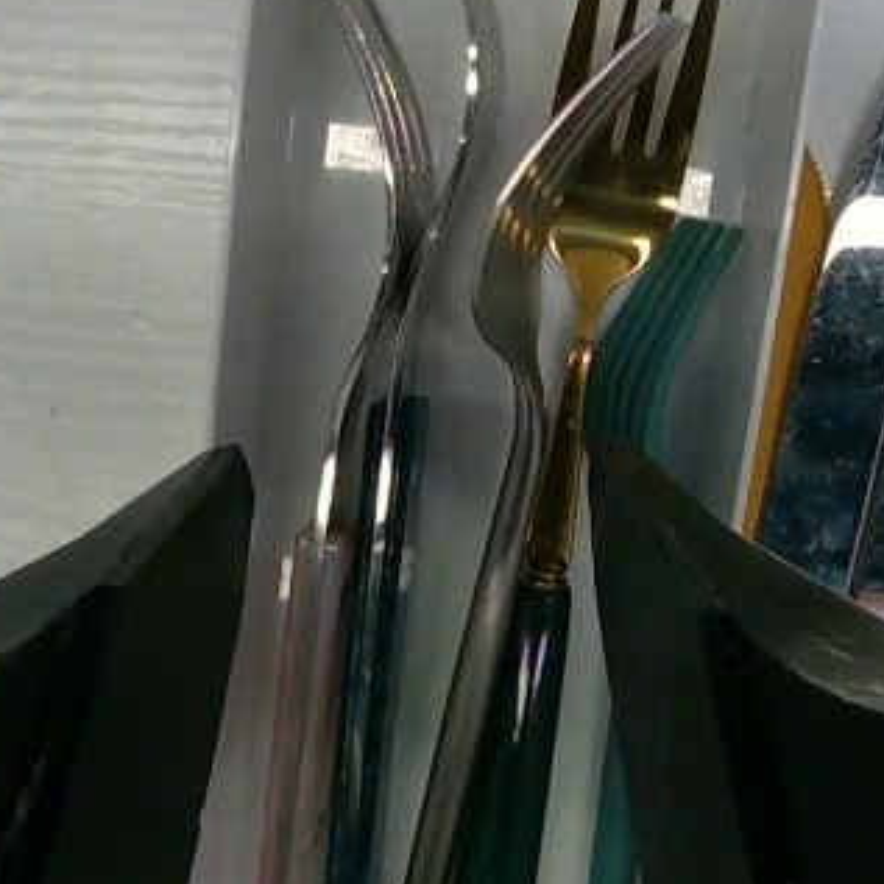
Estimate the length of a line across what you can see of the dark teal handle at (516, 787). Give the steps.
Real size ≈ 1.3 cm
Edge pixels: (472, 781), (546, 791)
Size in pixels = sqrt((546 - 472)^2 + (791 - 781)^2) = 75 px
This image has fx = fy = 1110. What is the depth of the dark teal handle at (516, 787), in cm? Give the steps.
Depth = focal length * real size / size in pixels = 1110 * 1.3 / 75 = 19.2 cm
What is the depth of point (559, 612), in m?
0.189
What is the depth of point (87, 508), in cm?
19.7
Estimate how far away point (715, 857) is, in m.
0.080
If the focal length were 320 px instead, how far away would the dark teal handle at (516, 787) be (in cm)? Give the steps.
Depth = focal length * real size / size in pixels = 320 * 1.3 / 75 = 5.5 cm
